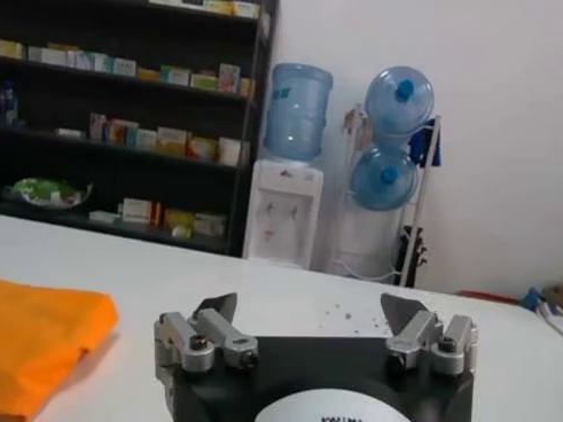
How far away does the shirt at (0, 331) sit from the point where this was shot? 33.4 centimetres
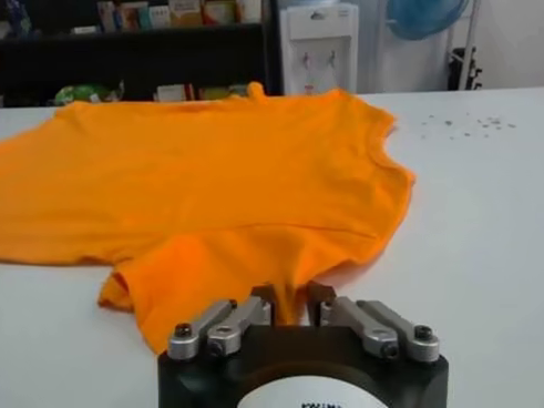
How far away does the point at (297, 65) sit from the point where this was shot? 148.4 centimetres
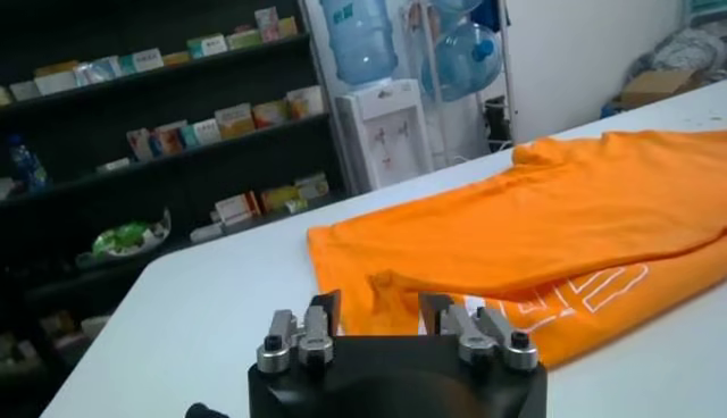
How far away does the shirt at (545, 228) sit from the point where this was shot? 38.4 centimetres
